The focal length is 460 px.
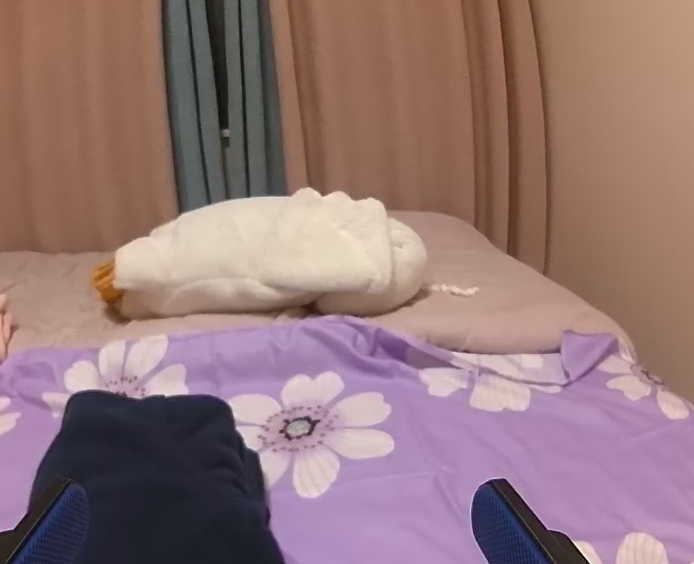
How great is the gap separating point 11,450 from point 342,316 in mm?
534

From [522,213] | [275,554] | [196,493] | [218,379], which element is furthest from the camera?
[522,213]

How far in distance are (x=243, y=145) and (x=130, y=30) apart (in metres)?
0.564

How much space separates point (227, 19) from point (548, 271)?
139.9 cm

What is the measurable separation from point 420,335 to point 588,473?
0.331 meters

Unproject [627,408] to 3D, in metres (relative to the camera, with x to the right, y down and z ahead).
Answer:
(0.393, 0.154, 0.531)

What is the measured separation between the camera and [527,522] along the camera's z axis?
8.4 cm

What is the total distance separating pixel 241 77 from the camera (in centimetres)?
130.2

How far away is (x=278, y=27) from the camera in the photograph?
1267 millimetres

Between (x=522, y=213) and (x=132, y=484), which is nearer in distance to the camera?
(x=132, y=484)

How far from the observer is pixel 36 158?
4.159 ft

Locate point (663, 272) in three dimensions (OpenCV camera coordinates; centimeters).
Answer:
(86.7, -6.0, 104.0)

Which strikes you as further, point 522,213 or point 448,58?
point 522,213

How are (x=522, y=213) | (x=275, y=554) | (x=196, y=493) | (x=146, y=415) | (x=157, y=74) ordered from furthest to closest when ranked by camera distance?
(x=522, y=213) → (x=157, y=74) → (x=146, y=415) → (x=196, y=493) → (x=275, y=554)

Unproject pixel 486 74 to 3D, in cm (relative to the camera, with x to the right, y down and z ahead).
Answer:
(49.6, -72.1, 142.7)

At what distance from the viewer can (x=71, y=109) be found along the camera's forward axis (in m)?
1.250

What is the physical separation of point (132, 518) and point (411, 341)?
482 mm

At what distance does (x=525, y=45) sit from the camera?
139.6cm

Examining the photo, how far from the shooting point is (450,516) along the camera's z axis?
0.388m

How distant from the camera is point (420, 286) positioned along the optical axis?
816 millimetres

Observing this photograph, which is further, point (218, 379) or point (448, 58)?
point (448, 58)

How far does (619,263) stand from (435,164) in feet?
2.174

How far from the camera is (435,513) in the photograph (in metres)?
0.392
